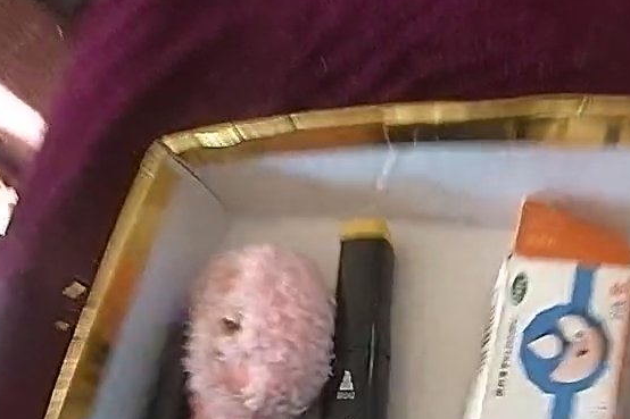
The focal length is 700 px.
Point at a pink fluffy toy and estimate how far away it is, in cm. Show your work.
Position in the image: (262, 359)
Edge pixels: (185, 341), (332, 357)
Apparent size = sqrt((332 - 185)^2 + (357 - 341)^2) = 148 px
Real size: about 3.7 cm
Distance = focal length * real size / apparent size = 700 * 3.7 / 148 = 17.5 cm
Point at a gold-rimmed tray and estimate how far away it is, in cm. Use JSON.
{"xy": [563, 117], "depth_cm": 14.0}
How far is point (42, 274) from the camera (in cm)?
26.2
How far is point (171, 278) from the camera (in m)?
0.21
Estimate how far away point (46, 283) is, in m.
0.26
